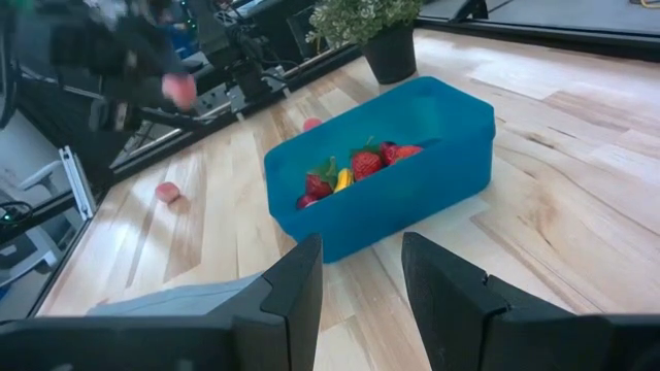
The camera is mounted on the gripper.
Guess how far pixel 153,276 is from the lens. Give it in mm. 374 mm
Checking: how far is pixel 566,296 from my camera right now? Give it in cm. 19.3 cm
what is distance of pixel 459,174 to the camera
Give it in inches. 10.3 in
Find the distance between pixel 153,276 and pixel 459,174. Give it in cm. 34.0 cm
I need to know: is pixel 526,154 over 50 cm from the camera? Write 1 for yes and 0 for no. 0
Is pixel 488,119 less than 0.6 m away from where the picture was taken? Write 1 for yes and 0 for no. 1
